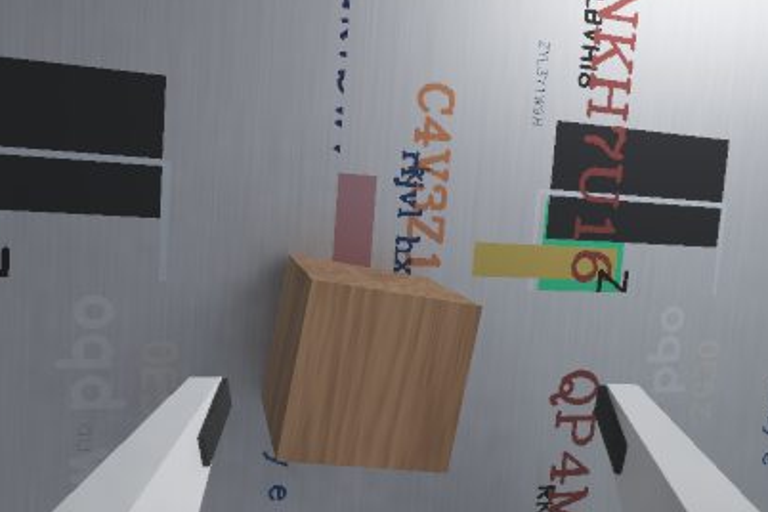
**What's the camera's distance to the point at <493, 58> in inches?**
11.2 in

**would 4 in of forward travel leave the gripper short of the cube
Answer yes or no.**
no

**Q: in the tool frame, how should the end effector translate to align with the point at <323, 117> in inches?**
left 1.5 in; up 0.6 in

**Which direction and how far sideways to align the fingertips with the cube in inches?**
left 0.6 in

